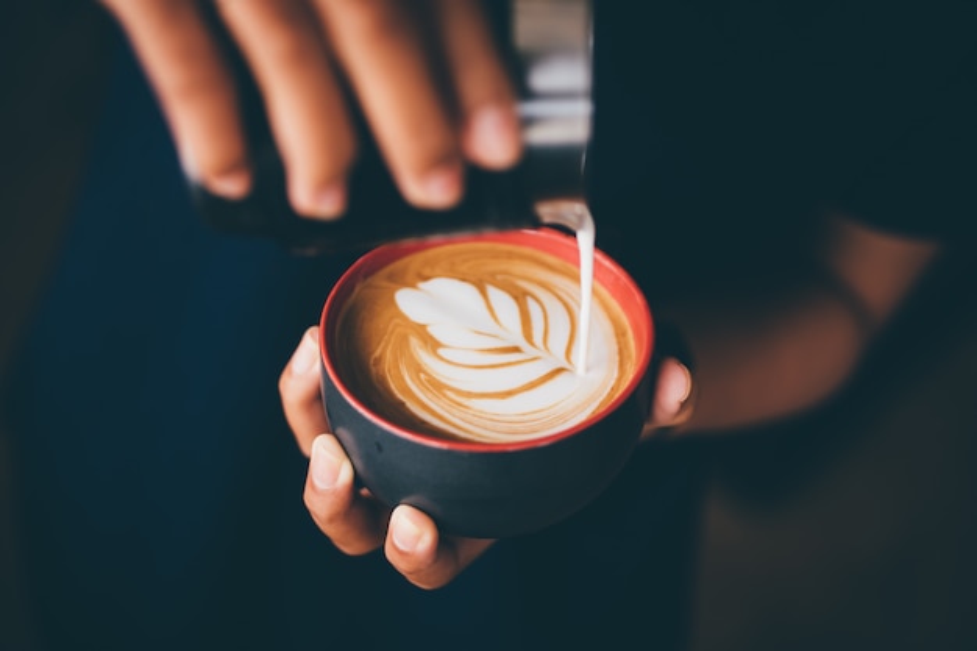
Operator: Find the depth of the coffee cup located at (486, 377). (in centimeters) Number only.
Robot: 34.8
Operator: Who is nearer to the camera, the red rim of cup located at (515, 238) or the black ceramic cup located at (483, 466)?
Robot: black ceramic cup
Operator: distance from camera to the surface at (523, 16) (centimeters)? Number only.
Robot: 25.0
Operator: Distance to the surface at (898, 253) exceeds distance to the surface at (506, 305) by how much (centimeters)? Number only.
Robot: 7.9
Operator: How far back from the lens is the surface at (141, 302) (centimeters)? Number only.
Robot: 47.6
Operator: Q: distance between the coffee cup located at (486, 377) and the red rim of cup located at (515, 238) (centimeters)? Number only.
Robot: 6.3
Operator: What is the distance between the black ceramic cup located at (483, 466) and the surface at (523, 16), measured point to point (centimeters)? Number only.
Robot: 11.5
Operator: How far is the surface at (506, 305) away from the surface at (141, 302) (centimeters)? Number only.
Robot: 18.6
